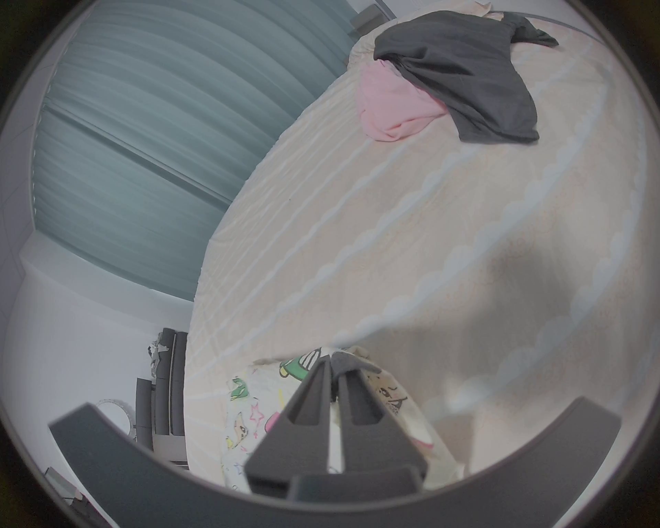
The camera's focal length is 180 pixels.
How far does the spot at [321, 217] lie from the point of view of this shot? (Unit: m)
0.244 m

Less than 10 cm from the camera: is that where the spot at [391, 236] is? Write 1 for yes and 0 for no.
0

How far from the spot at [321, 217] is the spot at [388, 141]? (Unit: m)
0.141 m

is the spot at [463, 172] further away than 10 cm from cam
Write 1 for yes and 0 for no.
1

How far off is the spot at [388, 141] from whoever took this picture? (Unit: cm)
20.4 cm

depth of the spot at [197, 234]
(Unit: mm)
1358 mm

